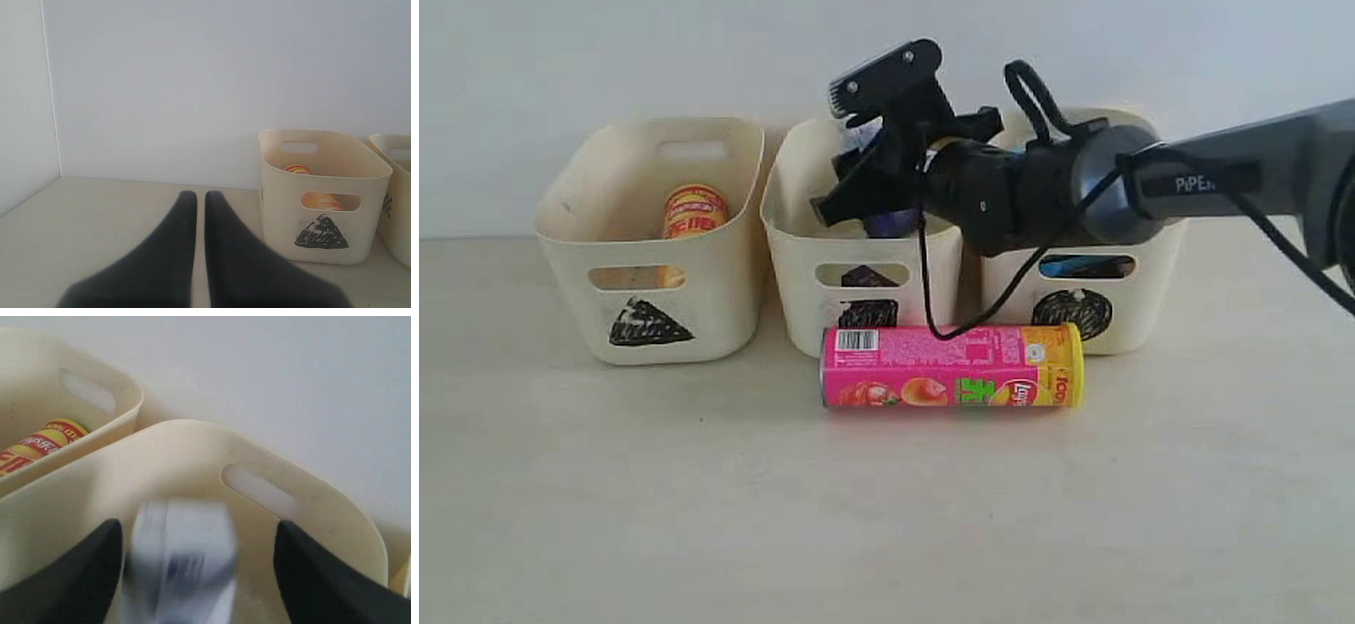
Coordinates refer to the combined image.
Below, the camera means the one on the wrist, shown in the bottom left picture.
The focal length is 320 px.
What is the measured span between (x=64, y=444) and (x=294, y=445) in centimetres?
21.3

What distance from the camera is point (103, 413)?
332 mm

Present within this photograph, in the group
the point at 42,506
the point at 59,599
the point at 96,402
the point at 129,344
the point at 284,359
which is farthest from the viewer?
the point at 96,402

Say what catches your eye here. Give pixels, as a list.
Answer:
- white-and-blue carton (180,563)

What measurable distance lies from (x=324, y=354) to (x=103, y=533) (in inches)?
7.26

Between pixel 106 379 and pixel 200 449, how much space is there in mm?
121

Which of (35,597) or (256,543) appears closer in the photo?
(35,597)

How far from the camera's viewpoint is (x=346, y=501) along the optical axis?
235 millimetres

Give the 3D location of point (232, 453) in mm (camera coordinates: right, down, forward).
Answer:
(25, -3, 281)

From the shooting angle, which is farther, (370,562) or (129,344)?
(129,344)

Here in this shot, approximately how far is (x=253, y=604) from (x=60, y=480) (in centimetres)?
21.0

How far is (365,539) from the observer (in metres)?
0.209

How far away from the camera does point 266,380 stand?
0.242m

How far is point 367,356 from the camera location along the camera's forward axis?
20.2cm

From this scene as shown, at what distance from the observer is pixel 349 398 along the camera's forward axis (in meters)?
0.218

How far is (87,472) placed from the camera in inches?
7.75

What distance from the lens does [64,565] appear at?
0.082 meters

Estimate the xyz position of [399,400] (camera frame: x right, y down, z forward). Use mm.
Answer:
(124, -36, 204)
